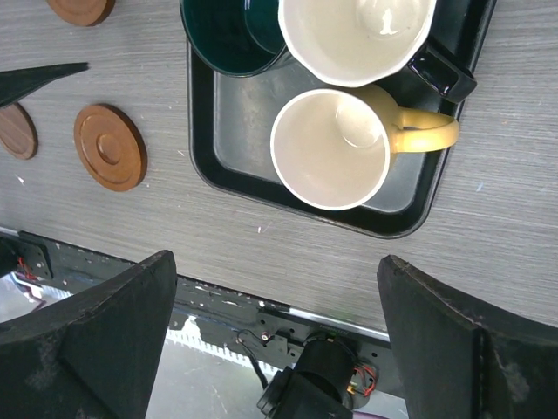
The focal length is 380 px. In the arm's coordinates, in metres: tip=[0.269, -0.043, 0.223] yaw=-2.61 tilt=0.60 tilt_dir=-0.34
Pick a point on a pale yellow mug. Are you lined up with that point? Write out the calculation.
Pale yellow mug: at (341, 133)
Going straight down, the gripper lands at: (377, 143)
Error right in the picture ~ -0.030 m
Error up in the picture ~ 0.007 m
Picture right, in the arm's axes = (cos(yaw), sin(yaw)) = (cos(-2.61), sin(-2.61)) = (-0.862, -0.507)
Picture up, in the arm's axes = (-sin(yaw), cos(yaw)) = (0.507, -0.862)
Move = error right * picture right + error up * picture up = -0.030 * (-0.862, -0.507) + 0.007 * (0.507, -0.862) = (0.029, 0.009) m
Target = tip + move = (0.269, -0.043) + (0.029, 0.009) = (0.298, -0.034) m
Length of the move = sqrt(0.029**2 + 0.009**2) = 0.030 m
Lined up (within 0.02 m)? 0.030 >= 0.02, so no
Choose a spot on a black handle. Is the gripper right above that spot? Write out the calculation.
Black handle: at (433, 63)
Going straight down, the gripper lands at: (377, 143)
Error right in the picture ~ 0.041 m
Error up in the picture ~ 0.070 m
Picture right, in the arm's axes = (cos(yaw), sin(yaw)) = (cos(-2.61), sin(-2.61)) = (-0.862, -0.507)
Picture up, in the arm's axes = (-sin(yaw), cos(yaw)) = (0.507, -0.862)
Move = error right * picture right + error up * picture up = 0.041 * (-0.862, -0.507) + 0.070 * (0.507, -0.862) = (0.000, -0.081) m
Target = tip + move = (0.269, -0.043) + (0.000, -0.081) = (0.269, -0.124) m
Length of the move = sqrt(0.000**2 + (-0.081)**2) = 0.081 m
Lined up (within 0.02 m)? 0.081 >= 0.02, so no
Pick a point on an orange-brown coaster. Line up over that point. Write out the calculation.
Orange-brown coaster: at (107, 139)
Going straight down, the gripper lands at: (377, 143)
Error right in the picture ~ -0.328 m
Error up in the picture ~ -0.030 m
Picture right, in the arm's axes = (cos(yaw), sin(yaw)) = (cos(-2.61), sin(-2.61)) = (-0.862, -0.507)
Picture up, in the arm's axes = (-sin(yaw), cos(yaw)) = (0.507, -0.862)
Move = error right * picture right + error up * picture up = -0.328 * (-0.862, -0.507) + (-0.030) * (0.507, -0.862) = (0.268, 0.192) m
Target = tip + move = (0.269, -0.043) + (0.268, 0.192) = (0.537, 0.149) m
Length of the move = sqrt(0.268**2 + 0.192**2) = 0.330 m
Lined up already (within 0.02 m)? 0.330 >= 0.02, so no
